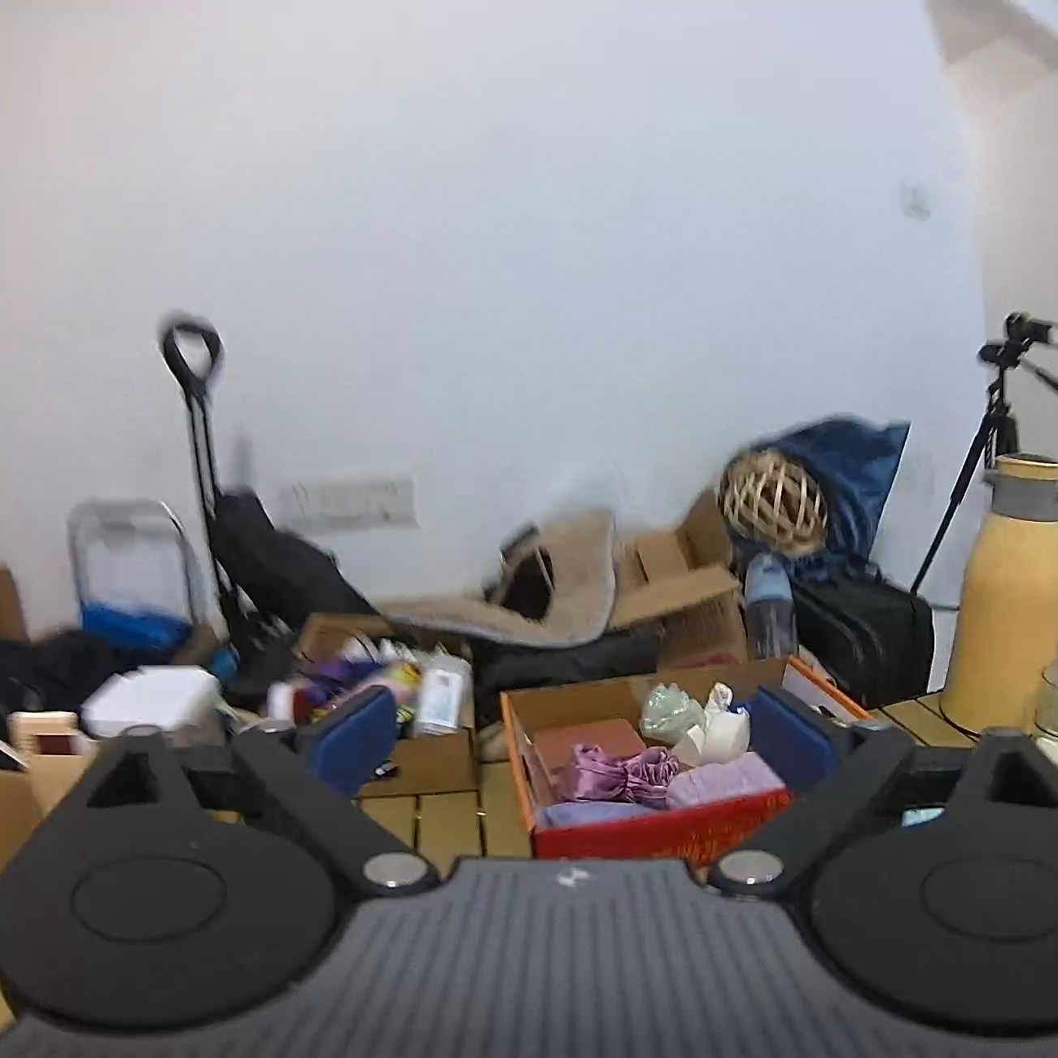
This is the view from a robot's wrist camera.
Query: Which sits closer to the camera, the tripod or the yellow thermos jug, in this frame?
Result: The yellow thermos jug.
Query: Of the orange-and-red cardboard box and the purple satin cloth, which is a longer way from the camera?
Result: The purple satin cloth.
Query: Depth reading at the pale green bag? Report lengths in centimetres.
Result: 59.1 centimeters.
Query: Jaw opening for the pale green bag? Report lengths in centimetres.
Result: 6.3 centimeters.
Query: distance the orange-and-red cardboard box @ (660, 826) and the tripod @ (1003, 407)
Report lengths in centimetres.
Result: 106.9 centimeters.
